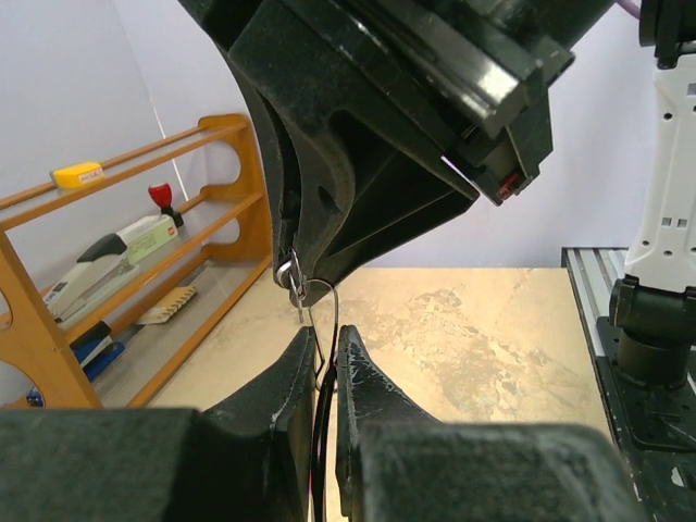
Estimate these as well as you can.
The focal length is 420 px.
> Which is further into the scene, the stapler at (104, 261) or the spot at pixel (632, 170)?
The spot at pixel (632, 170)
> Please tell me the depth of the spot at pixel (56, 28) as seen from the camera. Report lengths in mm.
639 millimetres
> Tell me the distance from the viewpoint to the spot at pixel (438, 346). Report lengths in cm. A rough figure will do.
58 centimetres
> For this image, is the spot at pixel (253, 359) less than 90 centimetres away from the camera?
Yes
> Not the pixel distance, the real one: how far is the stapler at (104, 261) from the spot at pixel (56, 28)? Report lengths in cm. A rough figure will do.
39 centimetres
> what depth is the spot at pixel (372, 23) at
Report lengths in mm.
61 millimetres
